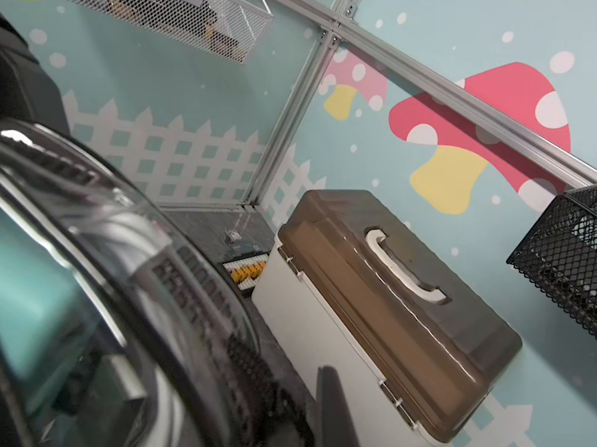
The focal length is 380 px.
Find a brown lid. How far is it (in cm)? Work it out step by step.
Pixel: (433, 336)
Edges: (294, 211), (485, 395)
Size in pixels = √((485 - 294)² + (395 - 211)²) = 265 px
Real size ≈ 31.5 cm
Distance from the camera = focal length · real size / size in pixels = 380 · 31.5 / 265 = 45.2 cm
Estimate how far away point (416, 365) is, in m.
0.435
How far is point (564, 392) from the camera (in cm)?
47.7
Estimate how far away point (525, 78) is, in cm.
53.5
